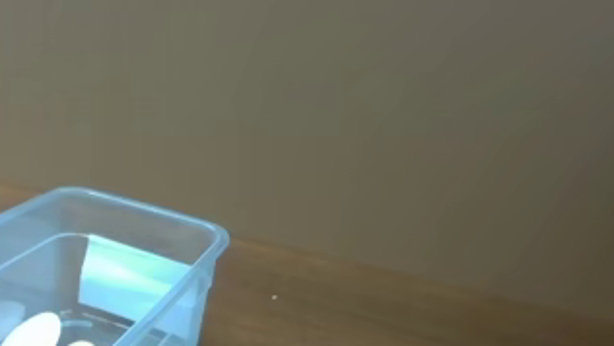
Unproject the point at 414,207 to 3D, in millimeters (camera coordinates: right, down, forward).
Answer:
(98, 33, 609)

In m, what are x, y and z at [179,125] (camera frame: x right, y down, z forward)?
(-0.125, -0.046, 0.612)

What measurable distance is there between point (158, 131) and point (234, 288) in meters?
0.182

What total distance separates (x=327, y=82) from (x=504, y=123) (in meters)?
0.154

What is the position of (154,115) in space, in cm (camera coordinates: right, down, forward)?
(-15.0, -5.6, 61.2)

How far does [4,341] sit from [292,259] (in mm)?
300

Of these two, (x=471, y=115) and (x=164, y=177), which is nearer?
(x=471, y=115)

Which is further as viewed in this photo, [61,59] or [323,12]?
[61,59]

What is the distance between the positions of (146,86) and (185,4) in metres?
0.086

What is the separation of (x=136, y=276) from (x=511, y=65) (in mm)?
353

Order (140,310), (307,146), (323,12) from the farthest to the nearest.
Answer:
(307,146) → (323,12) → (140,310)

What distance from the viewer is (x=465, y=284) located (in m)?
0.628

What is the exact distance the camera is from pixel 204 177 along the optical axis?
2.053 feet

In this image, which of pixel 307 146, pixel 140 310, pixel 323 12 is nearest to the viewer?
pixel 140 310

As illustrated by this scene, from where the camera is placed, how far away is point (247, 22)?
22.56 inches

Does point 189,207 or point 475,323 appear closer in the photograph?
point 475,323

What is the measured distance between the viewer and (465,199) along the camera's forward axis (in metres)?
0.602

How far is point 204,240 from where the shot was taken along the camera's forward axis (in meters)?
0.405

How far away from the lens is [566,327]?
0.593 meters

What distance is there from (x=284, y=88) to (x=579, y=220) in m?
0.286

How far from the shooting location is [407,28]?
1.836 ft

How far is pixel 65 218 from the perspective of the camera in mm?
418

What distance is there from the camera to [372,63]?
572mm
